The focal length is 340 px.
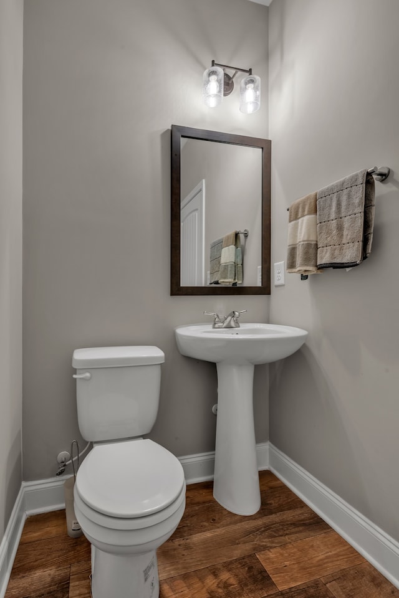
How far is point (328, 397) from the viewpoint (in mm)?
1543

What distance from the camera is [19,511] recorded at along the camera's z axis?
58.1 inches

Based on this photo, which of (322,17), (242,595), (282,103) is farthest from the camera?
(282,103)

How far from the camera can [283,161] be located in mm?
1873

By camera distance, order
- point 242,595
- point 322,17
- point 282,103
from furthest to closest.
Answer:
1. point 282,103
2. point 322,17
3. point 242,595

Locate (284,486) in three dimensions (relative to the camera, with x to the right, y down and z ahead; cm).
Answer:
(45, 99, 180)

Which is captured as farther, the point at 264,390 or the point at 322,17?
the point at 264,390

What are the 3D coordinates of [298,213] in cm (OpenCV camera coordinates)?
(45, -39, 156)

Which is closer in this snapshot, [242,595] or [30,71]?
[242,595]

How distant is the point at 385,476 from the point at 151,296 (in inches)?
49.3

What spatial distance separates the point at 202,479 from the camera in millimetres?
1872

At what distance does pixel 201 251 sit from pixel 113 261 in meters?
0.47

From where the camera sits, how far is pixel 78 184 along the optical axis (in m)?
1.66

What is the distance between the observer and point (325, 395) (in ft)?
5.12

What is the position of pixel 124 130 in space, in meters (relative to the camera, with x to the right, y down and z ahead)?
(-0.38, -0.85, 1.73)

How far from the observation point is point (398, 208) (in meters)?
1.19

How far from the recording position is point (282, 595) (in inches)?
45.7

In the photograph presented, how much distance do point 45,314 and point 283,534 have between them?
1427 mm

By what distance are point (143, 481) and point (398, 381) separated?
923 millimetres

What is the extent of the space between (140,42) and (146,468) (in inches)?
78.1

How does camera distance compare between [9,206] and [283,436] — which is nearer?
[9,206]

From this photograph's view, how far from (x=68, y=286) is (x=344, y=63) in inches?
61.3

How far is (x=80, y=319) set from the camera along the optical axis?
1.67 meters
